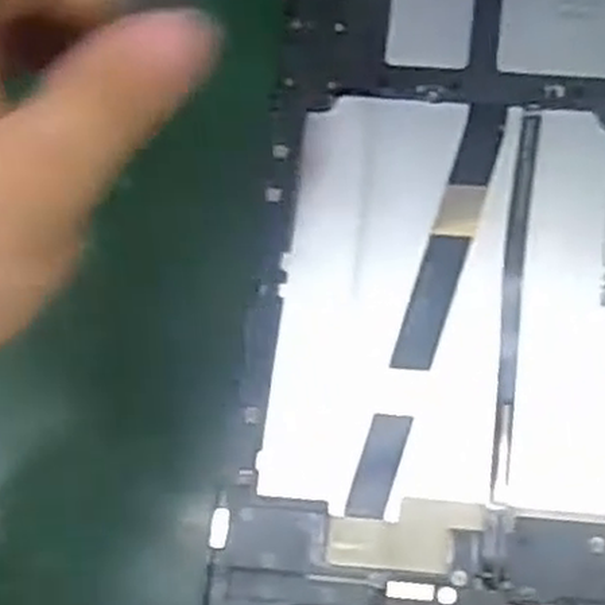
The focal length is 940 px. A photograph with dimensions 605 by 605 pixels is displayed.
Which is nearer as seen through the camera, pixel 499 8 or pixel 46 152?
pixel 46 152

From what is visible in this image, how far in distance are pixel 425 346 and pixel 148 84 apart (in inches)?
4.37

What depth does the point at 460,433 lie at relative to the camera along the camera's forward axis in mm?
291

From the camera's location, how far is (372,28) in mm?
343

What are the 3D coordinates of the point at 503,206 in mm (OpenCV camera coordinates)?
(65, -31, 307)

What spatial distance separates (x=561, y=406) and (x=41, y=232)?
157 millimetres

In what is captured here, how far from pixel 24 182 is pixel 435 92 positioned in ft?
0.482

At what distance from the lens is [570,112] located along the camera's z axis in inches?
12.48

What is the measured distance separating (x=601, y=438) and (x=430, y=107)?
126 mm

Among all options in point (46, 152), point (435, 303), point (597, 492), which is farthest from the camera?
point (435, 303)

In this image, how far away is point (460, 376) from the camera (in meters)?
0.297

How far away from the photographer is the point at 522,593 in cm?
27.1

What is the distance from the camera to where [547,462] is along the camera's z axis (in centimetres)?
28.4

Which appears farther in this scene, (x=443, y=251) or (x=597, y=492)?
(x=443, y=251)

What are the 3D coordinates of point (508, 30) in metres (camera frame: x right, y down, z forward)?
(0.071, -0.092, 0.331)

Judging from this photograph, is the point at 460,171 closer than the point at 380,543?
No

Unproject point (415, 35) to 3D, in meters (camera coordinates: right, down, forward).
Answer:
(0.040, -0.090, 0.338)

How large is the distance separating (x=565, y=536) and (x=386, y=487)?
0.192 ft

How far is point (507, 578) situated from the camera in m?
0.273

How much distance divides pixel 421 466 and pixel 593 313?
0.245ft

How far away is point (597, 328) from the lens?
29.5cm

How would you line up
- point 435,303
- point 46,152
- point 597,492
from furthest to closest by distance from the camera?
point 435,303, point 597,492, point 46,152

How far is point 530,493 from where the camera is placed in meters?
0.280
